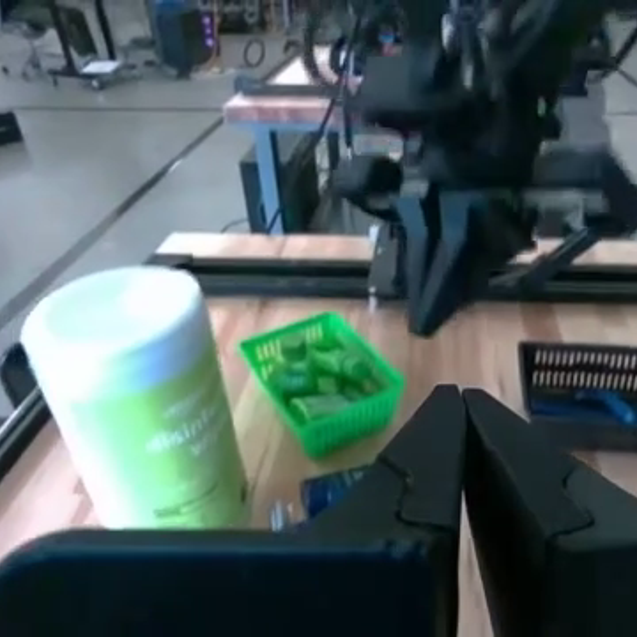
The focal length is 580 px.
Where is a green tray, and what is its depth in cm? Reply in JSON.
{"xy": [322, 434], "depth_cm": 51.3}
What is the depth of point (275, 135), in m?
1.791
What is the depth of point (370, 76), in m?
0.289
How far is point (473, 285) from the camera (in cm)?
31.9
